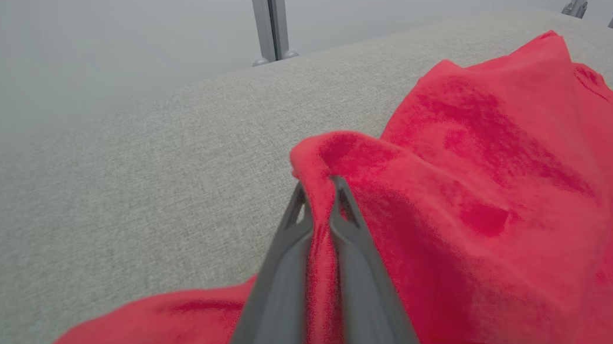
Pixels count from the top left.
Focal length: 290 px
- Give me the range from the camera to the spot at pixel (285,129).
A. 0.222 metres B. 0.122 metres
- A
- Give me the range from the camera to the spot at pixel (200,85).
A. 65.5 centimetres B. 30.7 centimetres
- B
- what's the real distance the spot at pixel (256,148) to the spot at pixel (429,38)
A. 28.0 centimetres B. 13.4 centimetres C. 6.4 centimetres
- A
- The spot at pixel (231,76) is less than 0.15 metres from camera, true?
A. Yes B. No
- B
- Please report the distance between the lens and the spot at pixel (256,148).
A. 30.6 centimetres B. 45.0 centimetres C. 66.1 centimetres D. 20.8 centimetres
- D
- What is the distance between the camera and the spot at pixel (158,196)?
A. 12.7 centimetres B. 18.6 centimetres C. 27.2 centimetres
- B
